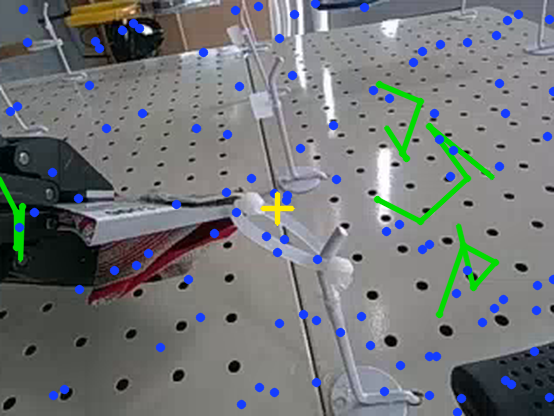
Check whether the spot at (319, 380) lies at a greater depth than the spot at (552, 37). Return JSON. {"estimate": false}
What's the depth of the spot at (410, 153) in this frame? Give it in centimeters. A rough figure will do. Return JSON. {"estimate_cm": 32}
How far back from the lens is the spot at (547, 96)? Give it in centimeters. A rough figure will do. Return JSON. {"estimate_cm": 37}
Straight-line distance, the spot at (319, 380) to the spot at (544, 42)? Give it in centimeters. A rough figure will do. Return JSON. {"estimate_cm": 50}
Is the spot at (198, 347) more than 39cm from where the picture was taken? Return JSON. {"estimate": false}
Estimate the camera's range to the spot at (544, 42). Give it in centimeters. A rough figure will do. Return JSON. {"estimate_cm": 46}
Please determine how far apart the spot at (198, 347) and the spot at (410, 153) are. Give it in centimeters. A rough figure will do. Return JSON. {"estimate_cm": 23}
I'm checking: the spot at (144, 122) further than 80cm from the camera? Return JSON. {"estimate": false}
